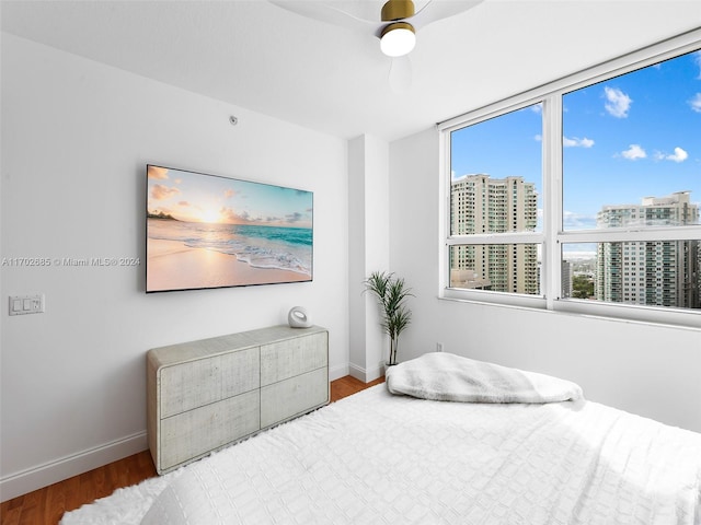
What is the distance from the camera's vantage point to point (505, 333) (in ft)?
8.69

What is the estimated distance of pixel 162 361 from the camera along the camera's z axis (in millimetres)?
1985

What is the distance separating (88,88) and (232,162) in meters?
0.97

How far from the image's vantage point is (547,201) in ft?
8.27

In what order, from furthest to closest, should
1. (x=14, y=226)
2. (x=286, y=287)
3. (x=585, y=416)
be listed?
(x=286, y=287)
(x=14, y=226)
(x=585, y=416)

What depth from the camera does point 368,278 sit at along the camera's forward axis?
333 centimetres

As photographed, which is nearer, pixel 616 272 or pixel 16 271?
pixel 16 271

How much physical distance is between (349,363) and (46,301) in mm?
2581

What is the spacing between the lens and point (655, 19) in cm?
172

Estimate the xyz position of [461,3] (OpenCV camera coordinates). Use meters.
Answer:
(0.45, -1.06, 1.30)

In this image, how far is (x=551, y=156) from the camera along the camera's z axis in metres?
2.47

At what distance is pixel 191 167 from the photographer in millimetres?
2426

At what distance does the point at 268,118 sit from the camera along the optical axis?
284 centimetres

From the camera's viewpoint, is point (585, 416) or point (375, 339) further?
point (375, 339)

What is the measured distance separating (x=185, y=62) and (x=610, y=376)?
3509 millimetres

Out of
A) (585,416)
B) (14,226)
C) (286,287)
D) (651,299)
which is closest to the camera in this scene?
(585,416)

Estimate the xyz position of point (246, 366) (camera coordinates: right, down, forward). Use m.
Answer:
(-0.74, 0.75, 2.28)

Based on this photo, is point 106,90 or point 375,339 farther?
point 375,339

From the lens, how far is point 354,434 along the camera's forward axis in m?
1.27

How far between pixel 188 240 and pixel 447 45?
2.14 meters

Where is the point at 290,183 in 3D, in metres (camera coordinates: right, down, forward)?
(-0.56, -0.75, 3.00)

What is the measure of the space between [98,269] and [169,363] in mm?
780

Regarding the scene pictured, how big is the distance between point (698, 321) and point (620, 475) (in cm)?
153
